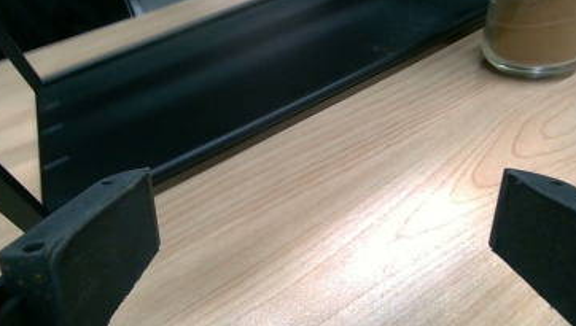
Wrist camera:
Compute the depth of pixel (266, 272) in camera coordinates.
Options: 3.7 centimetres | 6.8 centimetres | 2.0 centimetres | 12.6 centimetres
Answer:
12.6 centimetres
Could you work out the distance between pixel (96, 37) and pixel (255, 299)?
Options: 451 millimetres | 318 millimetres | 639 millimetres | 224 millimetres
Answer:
318 millimetres
